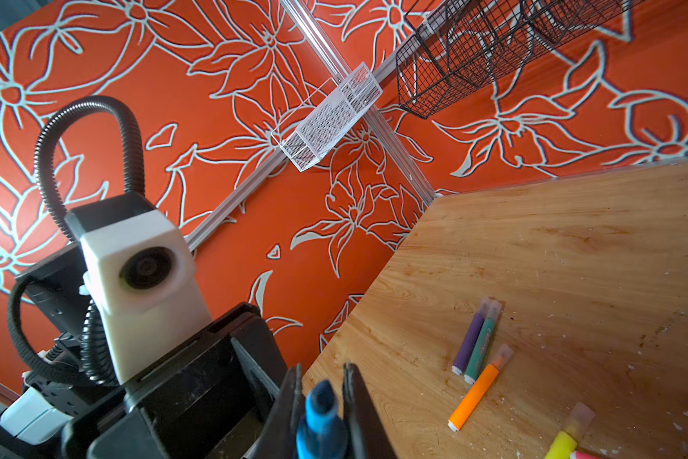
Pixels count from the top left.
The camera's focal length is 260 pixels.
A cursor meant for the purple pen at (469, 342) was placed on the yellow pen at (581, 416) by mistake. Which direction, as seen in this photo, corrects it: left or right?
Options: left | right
left
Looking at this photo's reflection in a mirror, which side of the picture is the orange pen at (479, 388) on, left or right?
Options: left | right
left
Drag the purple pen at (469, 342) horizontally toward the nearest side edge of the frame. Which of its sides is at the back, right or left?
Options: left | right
left
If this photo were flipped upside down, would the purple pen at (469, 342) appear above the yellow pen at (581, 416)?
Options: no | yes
no
